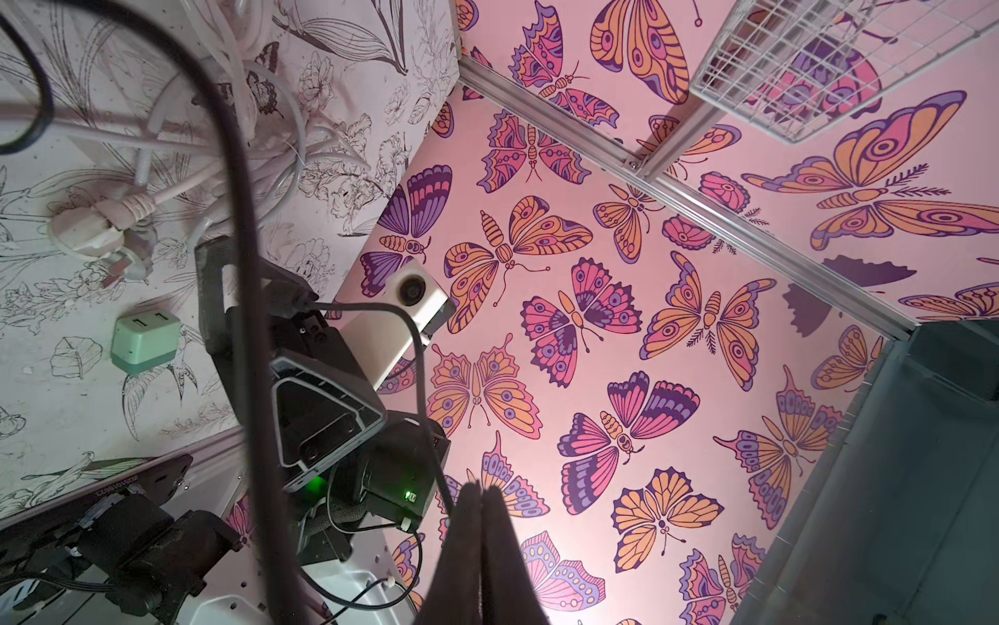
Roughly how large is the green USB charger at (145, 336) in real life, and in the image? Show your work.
Physical span ≈ 5.1 cm
Opposite edges: (145, 312), (145, 370)
Span in the image = 370 − 312 = 58 px
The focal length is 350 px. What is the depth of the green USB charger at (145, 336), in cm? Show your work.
Distance = focal length × physical span ÷ span in the image = 350 × 5.1 ÷ 58 = 30.8 cm
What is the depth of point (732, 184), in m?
0.576
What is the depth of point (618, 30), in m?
0.456
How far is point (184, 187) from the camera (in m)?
0.276
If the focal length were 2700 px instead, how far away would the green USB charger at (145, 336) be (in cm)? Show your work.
Distance = focal length × physical span ÷ span in the image = 2700 × 5.1 ÷ 58 = 237.4 cm
